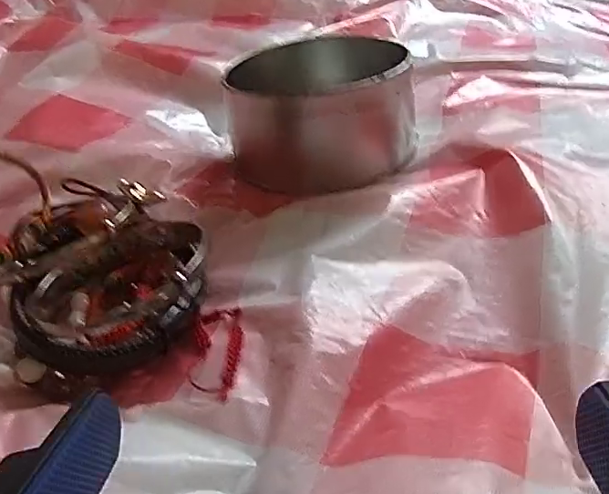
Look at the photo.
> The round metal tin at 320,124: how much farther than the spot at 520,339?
Around 7.4 cm, I think.
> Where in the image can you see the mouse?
I can't tell, because I don't see any mouse.
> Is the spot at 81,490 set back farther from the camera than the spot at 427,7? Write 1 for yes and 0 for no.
0
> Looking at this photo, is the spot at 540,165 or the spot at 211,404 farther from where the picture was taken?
Farther: the spot at 540,165
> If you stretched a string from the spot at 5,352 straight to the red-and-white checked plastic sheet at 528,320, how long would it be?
That's roughly 18.3 cm.
